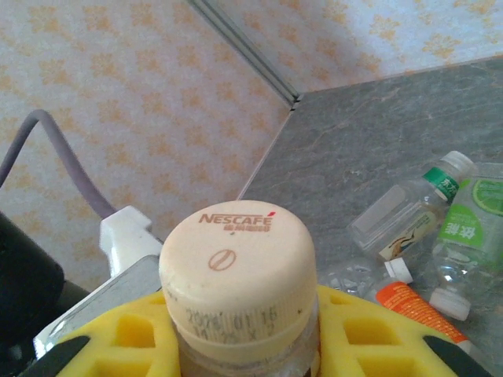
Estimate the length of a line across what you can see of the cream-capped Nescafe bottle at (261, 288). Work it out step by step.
Actual size ≈ 3.2 cm
Edges: (162, 290), (316, 287)
Size in pixels = sqrt((316 - 162)^2 + (290 - 287)^2) = 154 px
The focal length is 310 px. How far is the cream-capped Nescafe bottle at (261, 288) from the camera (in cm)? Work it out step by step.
Distance from the camera = focal length * actual size / size in pixels = 310 * 3.2 / 154 = 6.4 cm
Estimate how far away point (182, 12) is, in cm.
70.7
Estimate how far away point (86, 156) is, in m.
0.654
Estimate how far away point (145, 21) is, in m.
0.672
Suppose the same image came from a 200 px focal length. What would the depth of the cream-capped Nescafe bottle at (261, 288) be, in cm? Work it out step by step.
Distance from the camera = focal length * actual size / size in pixels = 200 * 3.2 / 154 = 4.2 cm
